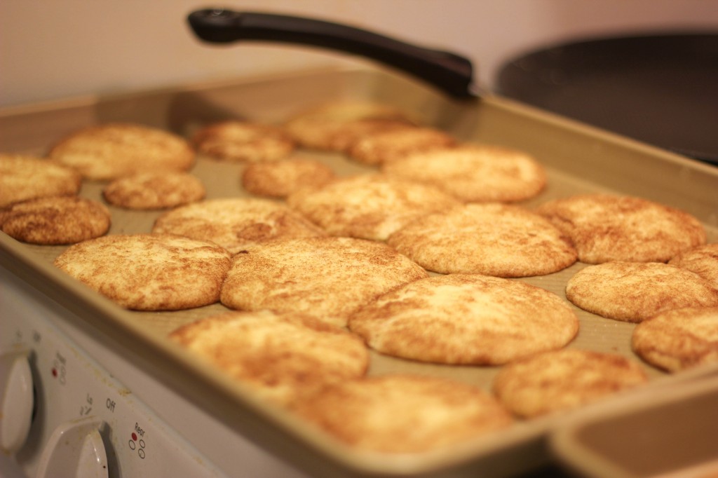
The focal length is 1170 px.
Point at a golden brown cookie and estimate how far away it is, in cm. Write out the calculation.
Pixel: (465, 322)
Opposite edges: (349, 322), (577, 319)
Apparent size = sqrt((577 - 349)**2 + (322 - 319)**2) = 228 px
True size ~ 8.5 cm
Depth = focal length * true size / apparent size = 1170 * 8.5 / 228 = 43.6 cm
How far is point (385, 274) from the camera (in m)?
0.474
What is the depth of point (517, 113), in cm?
62.0
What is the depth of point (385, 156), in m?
0.605
